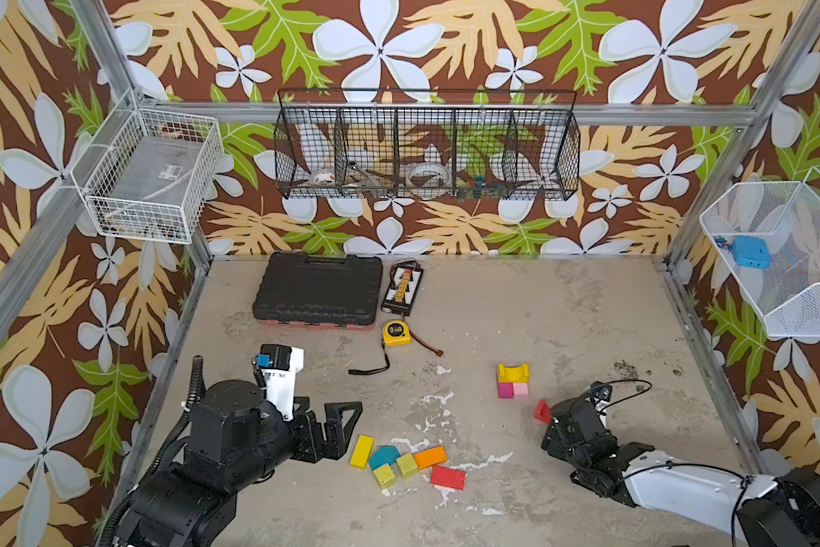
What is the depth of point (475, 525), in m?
0.84
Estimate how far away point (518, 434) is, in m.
0.94
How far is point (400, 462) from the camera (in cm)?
87.7
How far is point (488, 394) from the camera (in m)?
1.00
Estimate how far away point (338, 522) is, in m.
0.84
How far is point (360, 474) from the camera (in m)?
0.89
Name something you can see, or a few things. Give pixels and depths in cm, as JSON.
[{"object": "orange block", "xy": [437, 455], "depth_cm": 90.6}, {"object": "red flat block", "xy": [439, 476], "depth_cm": 88.8}, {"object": "black tool case", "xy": [314, 296], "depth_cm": 110.1}, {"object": "yellow rectangular block", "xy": [364, 450], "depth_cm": 90.6}, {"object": "teal block", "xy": [384, 454], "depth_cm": 88.2}, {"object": "yellow tape measure", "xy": [398, 333], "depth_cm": 105.5}]
